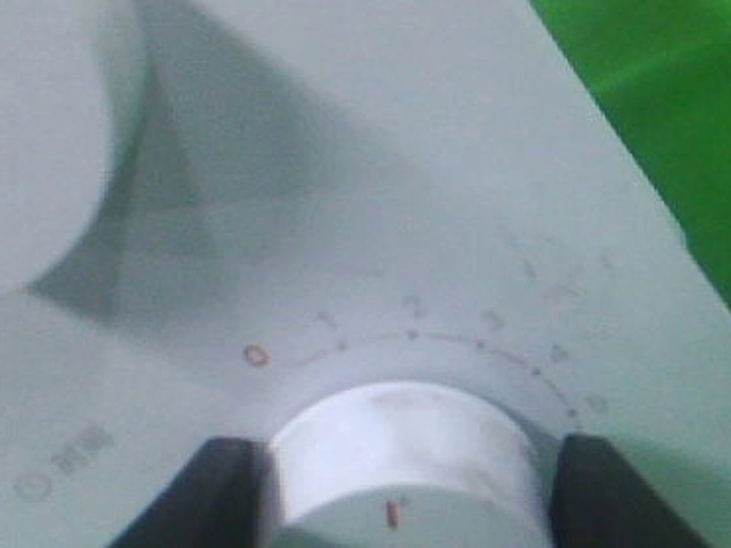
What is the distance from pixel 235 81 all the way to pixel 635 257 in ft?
0.158

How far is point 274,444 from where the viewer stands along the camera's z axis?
0.382 ft

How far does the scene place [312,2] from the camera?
0.096 m

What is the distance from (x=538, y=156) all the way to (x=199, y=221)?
0.037 m

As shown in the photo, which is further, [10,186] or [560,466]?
[560,466]

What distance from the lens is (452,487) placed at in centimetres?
10.2

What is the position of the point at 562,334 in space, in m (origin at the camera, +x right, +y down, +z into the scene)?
(0.023, 0.007, 0.115)

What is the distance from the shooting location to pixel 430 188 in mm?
106

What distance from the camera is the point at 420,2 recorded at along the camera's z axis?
0.316 ft

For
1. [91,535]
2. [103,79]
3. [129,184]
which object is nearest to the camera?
[103,79]

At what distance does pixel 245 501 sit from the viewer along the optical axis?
0.110 meters

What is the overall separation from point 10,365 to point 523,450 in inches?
2.33

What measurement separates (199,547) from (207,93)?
0.143 ft

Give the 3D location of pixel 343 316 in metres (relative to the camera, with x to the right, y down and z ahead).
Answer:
(-0.002, 0.005, 0.112)

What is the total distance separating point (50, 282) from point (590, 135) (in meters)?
0.061

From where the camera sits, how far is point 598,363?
0.383 ft

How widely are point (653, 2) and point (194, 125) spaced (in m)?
0.381

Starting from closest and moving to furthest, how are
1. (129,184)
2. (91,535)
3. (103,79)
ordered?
1. (103,79)
2. (129,184)
3. (91,535)

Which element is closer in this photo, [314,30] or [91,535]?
[314,30]

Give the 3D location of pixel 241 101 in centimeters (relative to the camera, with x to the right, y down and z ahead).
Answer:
(-1.2, -1.7, 10.0)

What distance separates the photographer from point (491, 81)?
10.1 cm

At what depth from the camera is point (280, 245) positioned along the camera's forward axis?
0.108m
